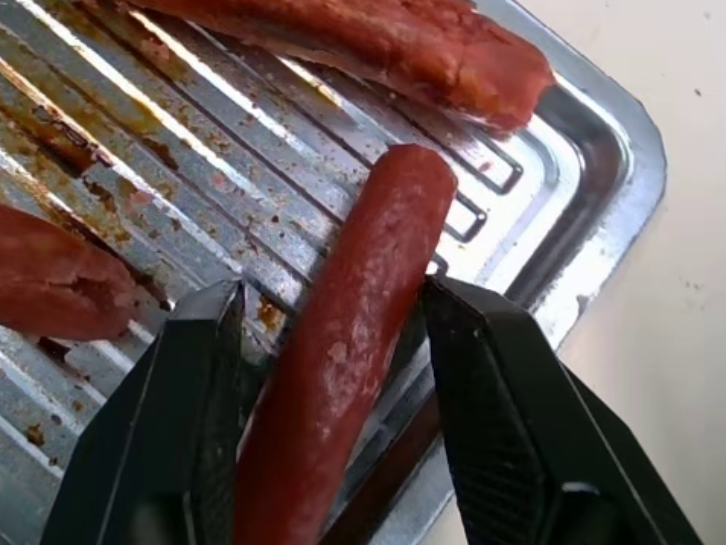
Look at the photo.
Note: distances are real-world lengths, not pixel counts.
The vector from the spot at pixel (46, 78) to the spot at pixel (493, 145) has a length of 0.09 metres.
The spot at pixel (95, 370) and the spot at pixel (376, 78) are 0.08 metres apart.
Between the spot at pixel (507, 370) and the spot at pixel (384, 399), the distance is 0.04 metres.
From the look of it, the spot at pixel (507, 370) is 0.07 metres from the camera.
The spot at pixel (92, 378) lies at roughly 0.10 metres from the camera.
